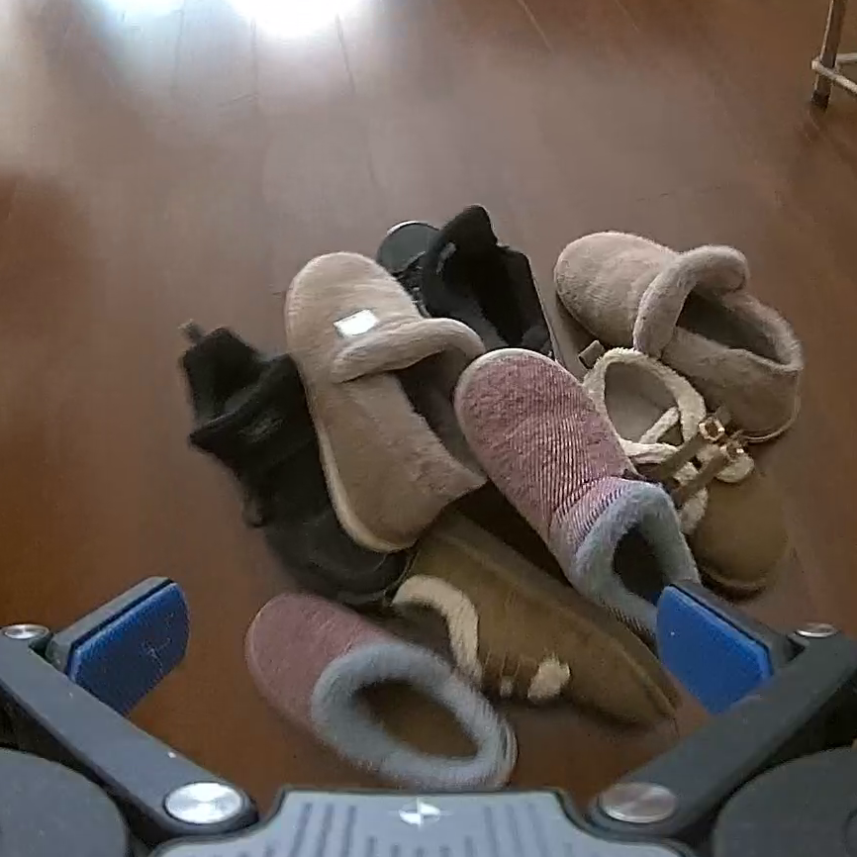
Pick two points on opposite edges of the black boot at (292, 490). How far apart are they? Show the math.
True size ≈ 27.6 cm
Endpoints: (200, 332), (360, 606)
Size in the image = √((360 - 200)² + (606 - 332)²) = 317 px
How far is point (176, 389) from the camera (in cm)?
78.1
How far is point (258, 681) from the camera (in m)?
0.58
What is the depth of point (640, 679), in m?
0.47
